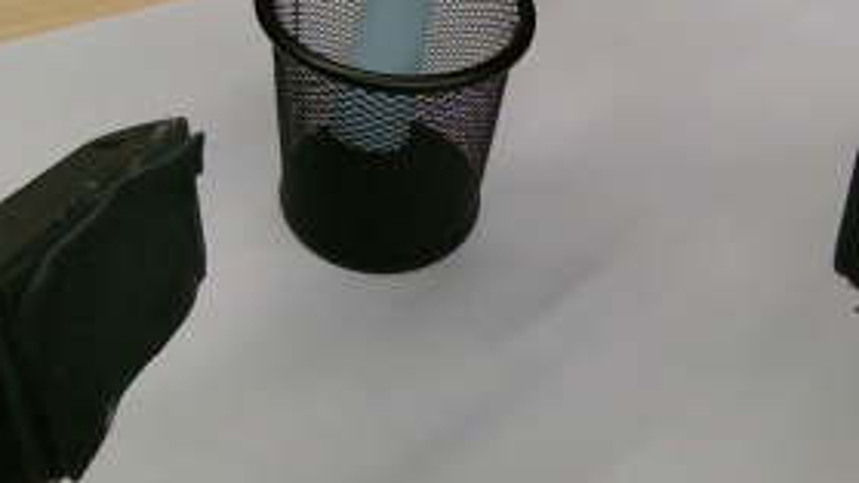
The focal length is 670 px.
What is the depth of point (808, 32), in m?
0.437
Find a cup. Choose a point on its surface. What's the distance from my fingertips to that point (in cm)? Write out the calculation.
Where the fingertips would meet: at (536, 157), depth ≈ 11.2 cm
Cup: at (383, 136), depth ≈ 20.7 cm
Ahead = object depth - fingertip depth = 20.7 - 11.2 = 9.5 cm
Right of the fingertips ≈ -3.9 cm
Down from the fingertips ≈ -0.5 cm
Straight-line distance = √(ahead² + right² + down²) = √(9.5² + (-3.9)² + (-0.5)²) = 10.3 cm
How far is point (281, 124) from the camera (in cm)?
23.4
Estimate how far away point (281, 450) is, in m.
0.206
